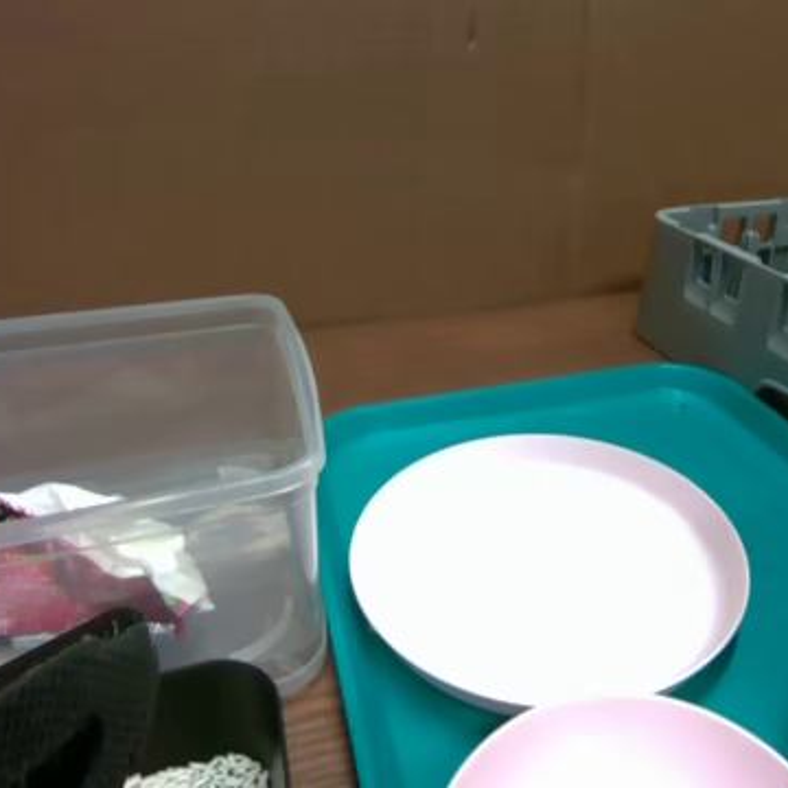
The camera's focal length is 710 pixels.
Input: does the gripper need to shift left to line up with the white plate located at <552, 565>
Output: No.
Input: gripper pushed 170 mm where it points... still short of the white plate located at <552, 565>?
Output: Yes.
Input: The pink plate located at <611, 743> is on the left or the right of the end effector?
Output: right
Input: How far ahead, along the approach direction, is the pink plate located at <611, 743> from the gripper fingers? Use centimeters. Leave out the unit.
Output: 8.9
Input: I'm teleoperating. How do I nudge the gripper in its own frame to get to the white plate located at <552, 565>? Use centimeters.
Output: 2.7 right; 15.9 down; 21.0 forward
